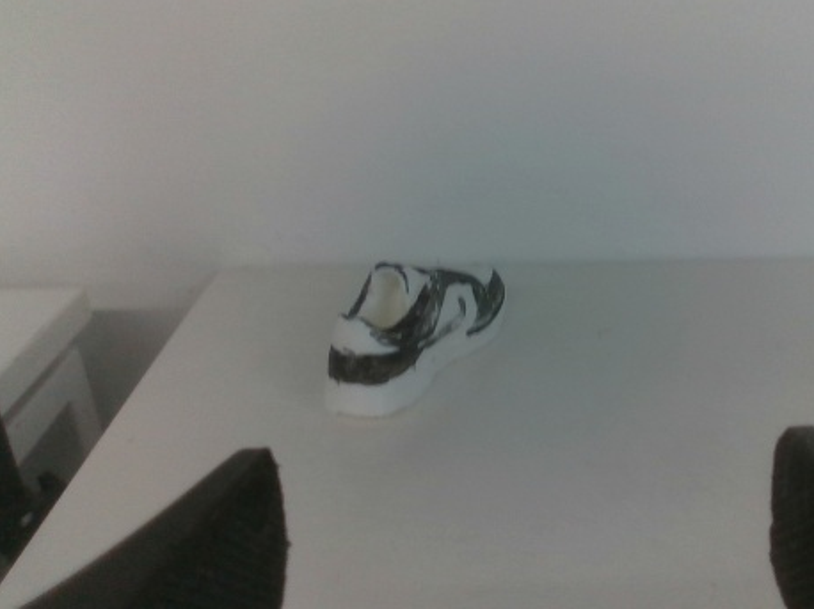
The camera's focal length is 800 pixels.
Query: Can you confirm the jaws are lined up with the shoe to within 5 centimetres?
Options: Yes | No
Result: No
Query: How far forward until the jaws are level with the shoe?
Options: 55.0 centimetres | 34.6 centimetres | 87.5 centimetres
Result: 34.6 centimetres
